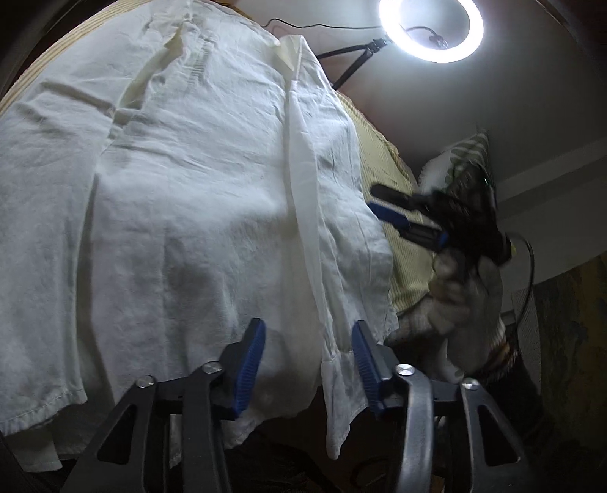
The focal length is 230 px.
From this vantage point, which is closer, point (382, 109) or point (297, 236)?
point (297, 236)

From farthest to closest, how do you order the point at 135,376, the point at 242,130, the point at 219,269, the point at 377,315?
the point at 377,315 > the point at 242,130 > the point at 219,269 > the point at 135,376

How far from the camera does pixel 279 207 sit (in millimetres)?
160

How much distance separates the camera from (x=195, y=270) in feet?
0.316

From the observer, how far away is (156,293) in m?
0.082

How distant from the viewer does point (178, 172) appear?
0.109m

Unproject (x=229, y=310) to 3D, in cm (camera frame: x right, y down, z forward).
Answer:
(-3.7, 2.4, 10.7)

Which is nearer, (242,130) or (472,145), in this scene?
(242,130)

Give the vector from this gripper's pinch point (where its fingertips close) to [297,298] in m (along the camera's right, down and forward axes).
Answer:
(-0.005, -0.010, 0.021)

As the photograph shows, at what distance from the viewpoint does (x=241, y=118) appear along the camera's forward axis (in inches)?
6.58

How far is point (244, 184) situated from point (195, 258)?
0.227ft

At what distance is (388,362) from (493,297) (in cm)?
17.8

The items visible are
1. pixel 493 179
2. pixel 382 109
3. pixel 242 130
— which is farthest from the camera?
pixel 493 179

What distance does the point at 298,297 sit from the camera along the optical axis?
153 mm

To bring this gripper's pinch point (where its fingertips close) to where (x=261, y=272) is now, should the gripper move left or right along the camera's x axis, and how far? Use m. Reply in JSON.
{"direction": "left", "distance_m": 0.026}

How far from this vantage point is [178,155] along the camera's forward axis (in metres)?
0.114

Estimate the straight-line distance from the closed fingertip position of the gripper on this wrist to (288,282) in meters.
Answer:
0.032

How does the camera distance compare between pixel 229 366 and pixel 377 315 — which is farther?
pixel 377 315

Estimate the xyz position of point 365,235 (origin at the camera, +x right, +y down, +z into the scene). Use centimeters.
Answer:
(5.6, -2.4, 20.9)

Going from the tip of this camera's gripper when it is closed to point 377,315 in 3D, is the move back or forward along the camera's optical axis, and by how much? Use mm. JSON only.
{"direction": "forward", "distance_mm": 82}

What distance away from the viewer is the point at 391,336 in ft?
0.804

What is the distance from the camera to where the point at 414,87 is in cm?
50.2

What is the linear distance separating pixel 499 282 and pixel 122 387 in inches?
11.36

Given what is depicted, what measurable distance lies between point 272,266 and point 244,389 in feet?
0.270

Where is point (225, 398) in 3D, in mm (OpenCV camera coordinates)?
(-27, 46, 66)

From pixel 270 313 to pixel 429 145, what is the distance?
3.011 feet

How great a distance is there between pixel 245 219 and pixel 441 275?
6.97 inches
